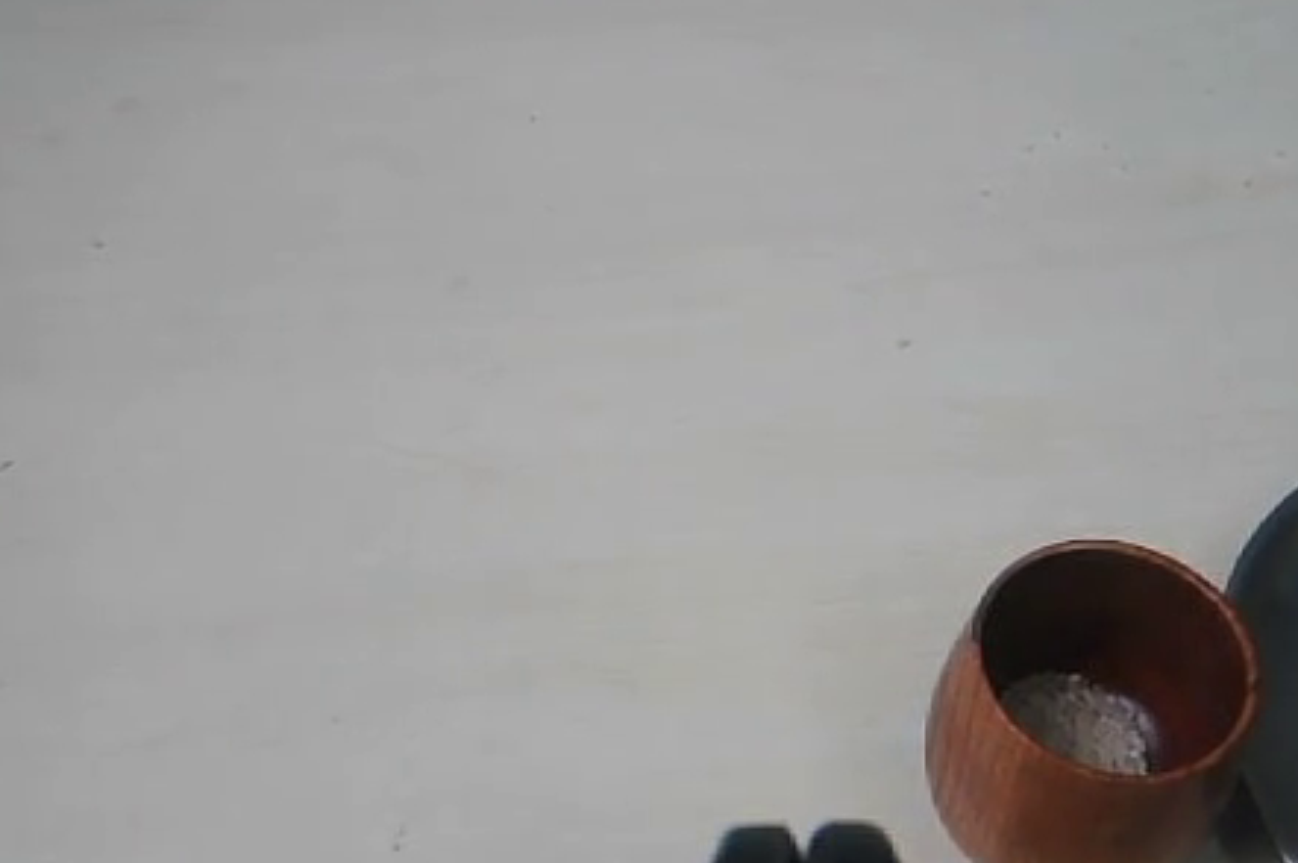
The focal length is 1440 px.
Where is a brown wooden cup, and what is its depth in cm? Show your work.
Location: (1073, 835)
Edge pixels: (952, 651), (1227, 789)
Size in the image = √((1227 - 952)² + (789 - 651)²) = 308 px
Real size ≈ 7.0 cm
Depth = focal length × real size / size in the image = 1440 × 7.0 / 308 = 32.7 cm
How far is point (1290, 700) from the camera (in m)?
0.417
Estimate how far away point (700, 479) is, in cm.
46.2
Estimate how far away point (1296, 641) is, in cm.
42.7
